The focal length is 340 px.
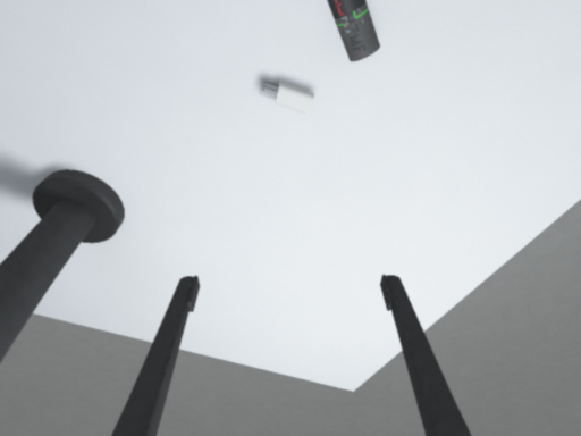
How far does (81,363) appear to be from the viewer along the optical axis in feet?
7.58

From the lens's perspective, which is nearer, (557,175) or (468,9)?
(468,9)

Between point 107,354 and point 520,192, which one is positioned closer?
point 520,192

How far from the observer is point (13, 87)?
0.31 meters

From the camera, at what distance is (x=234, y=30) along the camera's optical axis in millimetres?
280

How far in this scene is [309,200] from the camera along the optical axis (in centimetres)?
38.2

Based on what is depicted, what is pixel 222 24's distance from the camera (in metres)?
0.28

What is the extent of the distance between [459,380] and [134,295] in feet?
8.41

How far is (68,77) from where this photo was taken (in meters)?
0.30

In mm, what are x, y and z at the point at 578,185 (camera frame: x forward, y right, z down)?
(365, 308, -35)

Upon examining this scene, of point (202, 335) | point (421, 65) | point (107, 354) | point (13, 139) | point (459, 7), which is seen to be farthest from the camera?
point (107, 354)

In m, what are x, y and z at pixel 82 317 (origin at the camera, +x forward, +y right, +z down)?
(0.520, -0.317, 0.151)

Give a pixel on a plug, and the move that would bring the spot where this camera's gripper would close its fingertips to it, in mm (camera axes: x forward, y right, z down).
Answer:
(288, 95), offset (148, -1, -134)

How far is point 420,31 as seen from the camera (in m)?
0.28

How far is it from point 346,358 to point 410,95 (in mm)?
440

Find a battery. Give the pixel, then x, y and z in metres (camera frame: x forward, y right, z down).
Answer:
(355, 27), at (0.254, 0.049, -0.142)

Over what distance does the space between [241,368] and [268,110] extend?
231.2 cm

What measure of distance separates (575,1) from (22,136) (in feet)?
1.65

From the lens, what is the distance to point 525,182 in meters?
0.36
